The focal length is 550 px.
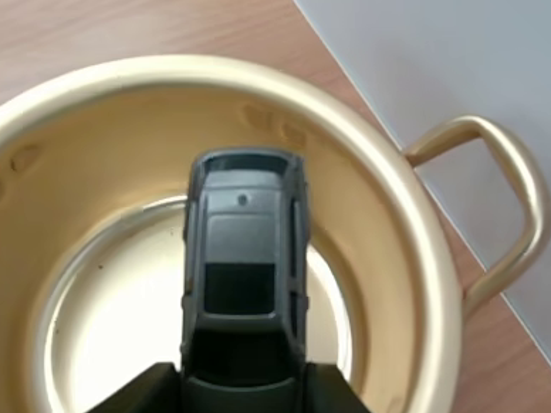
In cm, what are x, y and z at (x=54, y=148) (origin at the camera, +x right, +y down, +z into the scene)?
(-7.6, -2.0, 19.4)

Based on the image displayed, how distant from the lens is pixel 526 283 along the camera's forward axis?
0.211m

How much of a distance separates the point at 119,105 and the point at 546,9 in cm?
13.7

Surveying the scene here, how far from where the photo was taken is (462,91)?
0.200 m

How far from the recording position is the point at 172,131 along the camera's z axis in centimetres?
21.1

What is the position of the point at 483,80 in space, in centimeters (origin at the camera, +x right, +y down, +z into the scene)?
(7.1, -4.3, 18.7)

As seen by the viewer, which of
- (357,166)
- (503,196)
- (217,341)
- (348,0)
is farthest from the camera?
(348,0)

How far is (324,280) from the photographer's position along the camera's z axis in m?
0.223

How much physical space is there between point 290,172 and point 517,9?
9.4 cm

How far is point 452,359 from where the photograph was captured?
0.146 meters

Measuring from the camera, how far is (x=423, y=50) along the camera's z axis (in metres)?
0.212

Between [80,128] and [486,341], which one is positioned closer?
[80,128]

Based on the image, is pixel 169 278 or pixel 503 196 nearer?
pixel 503 196

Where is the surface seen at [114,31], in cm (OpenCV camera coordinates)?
(-8.1, -8.8, 28.7)

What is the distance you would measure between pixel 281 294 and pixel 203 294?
0.050 ft

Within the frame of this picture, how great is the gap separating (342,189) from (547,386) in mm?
118

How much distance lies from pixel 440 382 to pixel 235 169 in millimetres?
80

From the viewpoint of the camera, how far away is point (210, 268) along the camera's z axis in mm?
109

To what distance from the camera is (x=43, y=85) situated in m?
0.185

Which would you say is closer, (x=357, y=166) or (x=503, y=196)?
(x=357, y=166)

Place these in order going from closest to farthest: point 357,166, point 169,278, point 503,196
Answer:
point 357,166 → point 503,196 → point 169,278

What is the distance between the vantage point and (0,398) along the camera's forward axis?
0.616ft

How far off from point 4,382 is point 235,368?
125 millimetres
